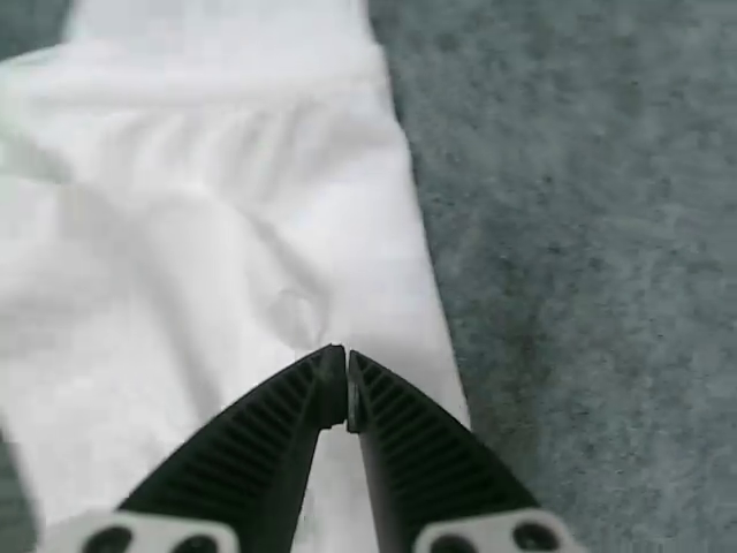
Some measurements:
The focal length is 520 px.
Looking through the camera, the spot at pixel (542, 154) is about 17.1 centimeters away.
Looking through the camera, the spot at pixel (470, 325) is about 17.5 centimeters away.
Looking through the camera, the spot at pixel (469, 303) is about 17.3 centimeters away.
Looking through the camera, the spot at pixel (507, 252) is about 17.4 centimeters away.
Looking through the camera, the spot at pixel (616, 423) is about 19.8 centimeters away.
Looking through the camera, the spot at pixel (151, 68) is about 13.7 centimeters away.
